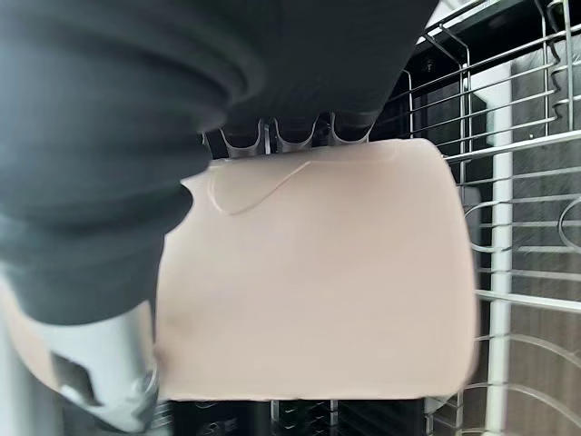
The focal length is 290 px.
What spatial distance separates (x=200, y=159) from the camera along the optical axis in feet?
0.202

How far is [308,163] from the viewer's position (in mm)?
94

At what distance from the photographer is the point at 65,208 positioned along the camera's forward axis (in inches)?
1.89

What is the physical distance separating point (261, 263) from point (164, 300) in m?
0.033

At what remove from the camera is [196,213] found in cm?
9.3

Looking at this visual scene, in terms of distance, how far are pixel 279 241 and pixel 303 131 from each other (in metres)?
0.039

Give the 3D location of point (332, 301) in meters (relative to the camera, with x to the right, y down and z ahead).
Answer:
(0.016, 0.020, 0.083)

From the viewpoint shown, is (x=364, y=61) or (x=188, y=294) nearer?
(x=364, y=61)

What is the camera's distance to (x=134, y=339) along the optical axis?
0.225 ft

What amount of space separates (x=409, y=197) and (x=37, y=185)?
8.9 centimetres

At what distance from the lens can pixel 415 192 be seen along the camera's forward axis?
87mm

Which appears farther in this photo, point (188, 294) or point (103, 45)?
point (188, 294)

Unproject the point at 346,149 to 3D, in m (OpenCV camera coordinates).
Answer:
(0.023, -0.028, 0.096)

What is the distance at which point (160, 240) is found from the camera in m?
0.063

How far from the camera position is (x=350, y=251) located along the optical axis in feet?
0.276

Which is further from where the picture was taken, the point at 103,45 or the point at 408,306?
the point at 408,306

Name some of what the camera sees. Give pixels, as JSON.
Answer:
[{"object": "cup", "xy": [319, 272]}]

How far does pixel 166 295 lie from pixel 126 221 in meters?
0.041
